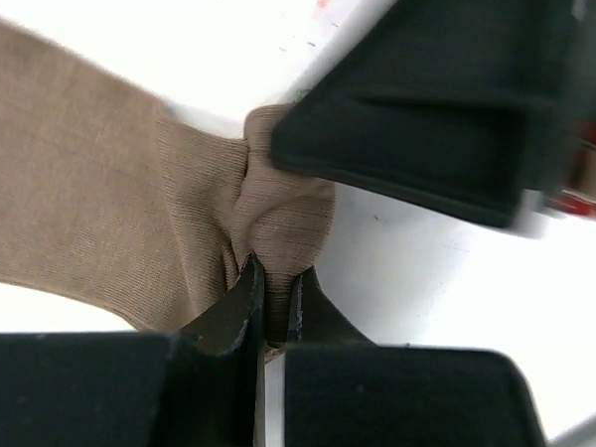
Q1. How far apart, point to point, are pixel (x=125, y=29) and pixel (x=262, y=213), in millimetres? Tell me briefly.
A1. Between pixel (x=125, y=29) and pixel (x=262, y=213), the distance is 84 millimeters.

Q2. How far apart, point to point, are pixel (x=40, y=204) and pixel (x=472, y=185), in millimetres? Tell me briefly.
A2. Between pixel (x=40, y=204) and pixel (x=472, y=185), the distance is 140 millimeters.

Q3. How far apart, point to point, are pixel (x=282, y=114) and pixel (x=489, y=321), in millimetres? Tell me briefly.
A3. Between pixel (x=282, y=114) and pixel (x=489, y=321), the distance is 158 millimeters.

Q4. I'd like the distance from the camera to pixel (x=587, y=209). Report lengths in millimetres. Tell me briefly.
A4. The distance from the camera to pixel (x=587, y=209) is 67 millimeters.

Q5. How far is pixel (x=472, y=185) from me, looking through this camera, in millimetres? Tell me briefly.
A5. Looking through the camera, pixel (x=472, y=185) is about 84 millimeters away.

Q6. What's the distance from my viewpoint to pixel (x=40, y=204), in millimetres? Tell me briefly.
A6. From the viewpoint of this photo, pixel (x=40, y=204) is 138 millimeters away.

Q7. what is the distance from camera to pixel (x=125, y=29) minus the distance to pixel (x=282, y=114)
Report lengths in millimetres. Tell me briefly.
A7. The range offset of pixel (x=125, y=29) beyond pixel (x=282, y=114) is 22 millimeters.

Q8. Which sits further from the lens, pixel (x=489, y=321) or pixel (x=262, y=213)? Tell me briefly.
A8. In this photo, of pixel (x=262, y=213) and pixel (x=489, y=321), the more distant one is pixel (x=489, y=321).

